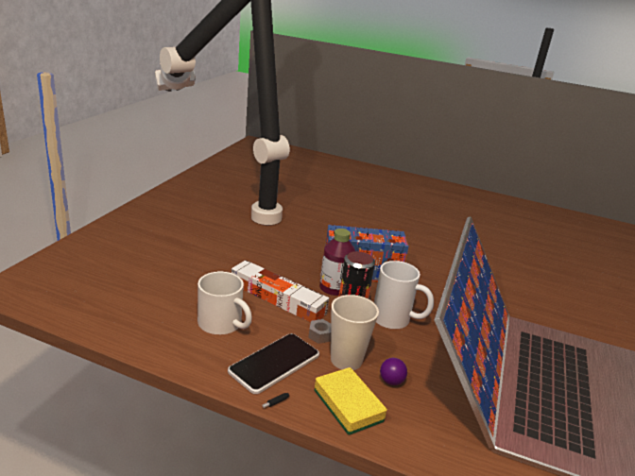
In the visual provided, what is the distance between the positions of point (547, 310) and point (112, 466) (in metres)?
1.196

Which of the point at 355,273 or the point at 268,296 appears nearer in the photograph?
the point at 355,273

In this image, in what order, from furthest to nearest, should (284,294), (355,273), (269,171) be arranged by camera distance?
(269,171) > (284,294) > (355,273)

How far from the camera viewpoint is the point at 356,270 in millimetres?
971

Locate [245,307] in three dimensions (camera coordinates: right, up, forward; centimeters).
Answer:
(-11.9, -11.5, 94.3)

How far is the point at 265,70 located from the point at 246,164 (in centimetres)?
48.6

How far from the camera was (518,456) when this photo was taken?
2.628ft

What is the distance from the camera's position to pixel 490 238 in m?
1.417

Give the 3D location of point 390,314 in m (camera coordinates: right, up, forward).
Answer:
(0.131, -0.138, 1.033)

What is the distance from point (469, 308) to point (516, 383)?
0.538 ft

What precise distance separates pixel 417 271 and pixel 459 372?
0.939ft

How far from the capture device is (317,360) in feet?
3.105

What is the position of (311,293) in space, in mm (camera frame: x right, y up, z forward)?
(-11, -101, 1052)

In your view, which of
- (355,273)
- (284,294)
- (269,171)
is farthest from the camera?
(269,171)

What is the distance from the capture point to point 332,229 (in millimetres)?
1171

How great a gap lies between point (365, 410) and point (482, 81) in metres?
1.080

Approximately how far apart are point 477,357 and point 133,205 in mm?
890

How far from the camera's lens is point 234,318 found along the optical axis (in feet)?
3.203

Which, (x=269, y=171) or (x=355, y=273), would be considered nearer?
(x=355, y=273)

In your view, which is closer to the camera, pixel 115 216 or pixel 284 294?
pixel 284 294

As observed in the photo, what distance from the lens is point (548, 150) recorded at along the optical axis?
158.9 centimetres

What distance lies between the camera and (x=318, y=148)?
6.030 ft

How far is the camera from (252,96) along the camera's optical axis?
72.78 inches
